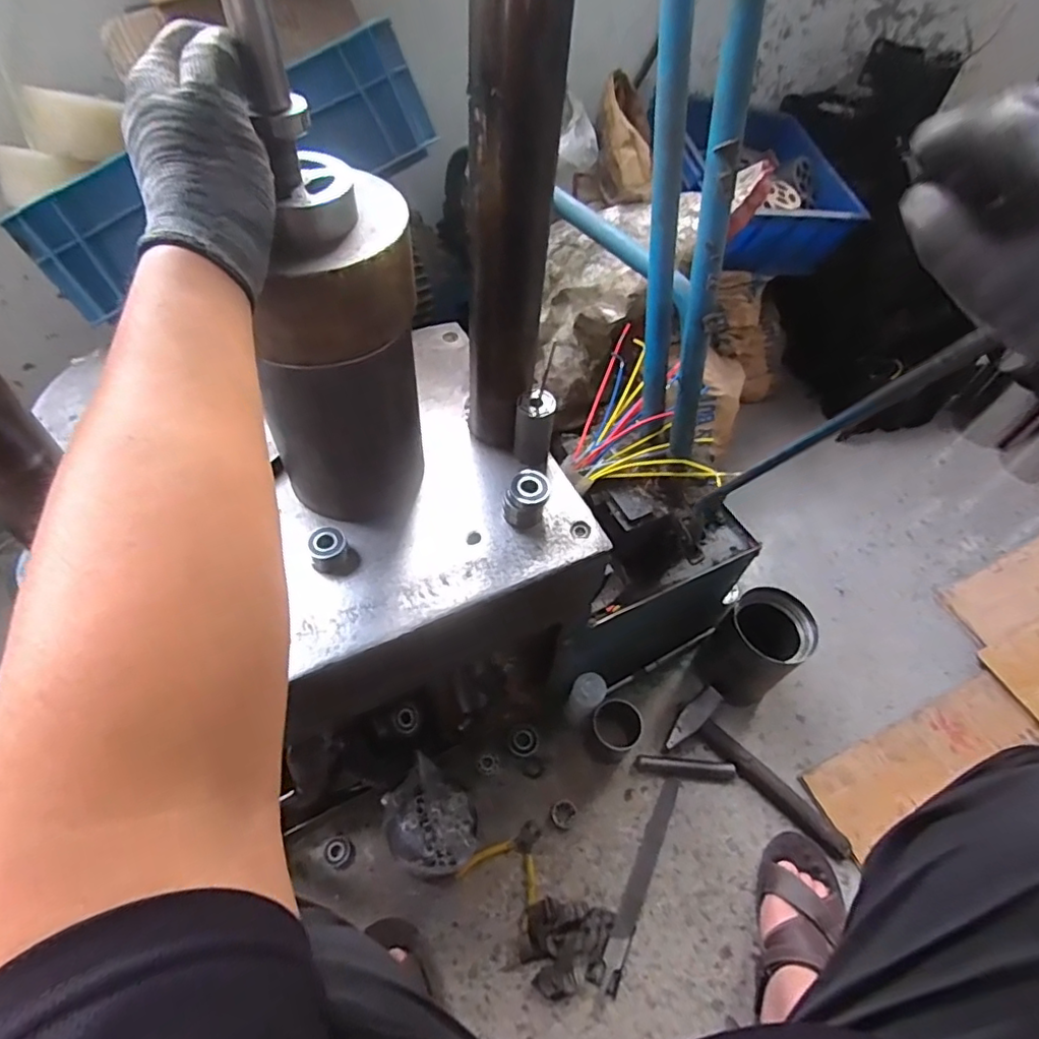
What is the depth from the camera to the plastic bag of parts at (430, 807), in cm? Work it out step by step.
Edge pixels: (387, 793), (465, 863)
True span parallel to the image plane: about 13.6 cm
Apparent span = sqrt((465 - 387)^2 + (863 - 793)^2) = 105 px
Focal length: about 580 px
Distance from the camera = focal length * true span / apparent span = 580 * 13.6 / 105 = 75.1 cm
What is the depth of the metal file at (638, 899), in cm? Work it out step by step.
Edge pixels: (671, 778), (604, 993)
True span parallel to the image plane: about 29.8 cm
Apparent span = sqrt((671 - 604)^2 + (993 - 778)^2) = 225 px
Distance from the camera = focal length * true span / apparent span = 580 * 29.8 / 225 = 76.8 cm
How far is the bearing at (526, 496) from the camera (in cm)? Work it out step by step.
Edge pixels: (535, 470), (516, 530)
True span parallel to the image plane: about 6.0 cm
Apparent span = sqrt((535 - 516)^2 + (530 - 470)^2) = 63 px
Distance from the camera = focal length * true span / apparent span = 580 * 6.0 / 63 = 55.2 cm
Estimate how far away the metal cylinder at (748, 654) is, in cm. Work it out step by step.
Edge pixels: (798, 599), (718, 693)
True span parallel to the image plane: about 19.0 cm
Apparent span = sqrt((798 - 718)^2 + (693 - 599)^2) = 123 px
Distance from the camera = focal length * true span / apparent span = 580 * 19.0 / 123 = 89.6 cm
